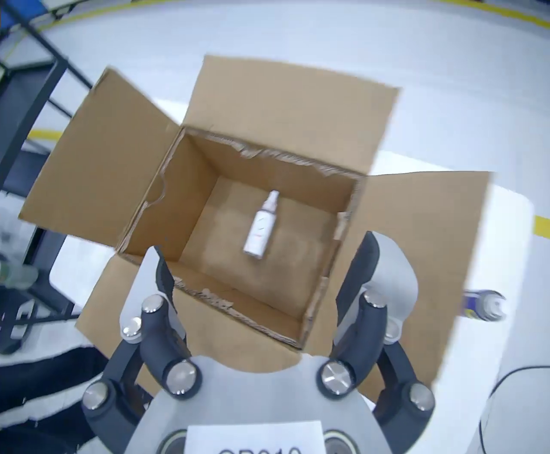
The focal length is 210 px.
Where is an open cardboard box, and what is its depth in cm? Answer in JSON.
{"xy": [279, 98], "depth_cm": 29.7}
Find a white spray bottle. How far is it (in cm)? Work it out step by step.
Pixel: (261, 225)
Endpoints: (252, 255), (274, 191)
Size in pixels = sqrt((274 - 252)^2 + (255 - 191)^2) = 68 px
True size ≈ 13.8 cm
Depth = focal length * true size / size in pixels = 210 * 13.8 / 68 = 42.6 cm
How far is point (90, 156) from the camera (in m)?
0.256
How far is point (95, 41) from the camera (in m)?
1.763
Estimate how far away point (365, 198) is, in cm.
25.7
